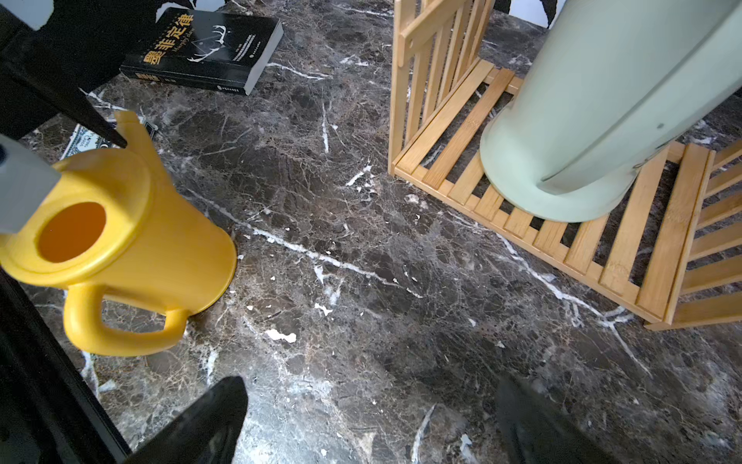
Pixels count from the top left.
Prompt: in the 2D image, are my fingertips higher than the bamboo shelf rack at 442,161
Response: No.

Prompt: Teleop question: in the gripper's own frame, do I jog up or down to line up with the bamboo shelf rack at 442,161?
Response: Up.

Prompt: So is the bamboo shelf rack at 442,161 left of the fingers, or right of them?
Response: Right.

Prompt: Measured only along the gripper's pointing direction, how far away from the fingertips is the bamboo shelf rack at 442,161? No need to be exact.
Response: Approximately 23 centimeters.

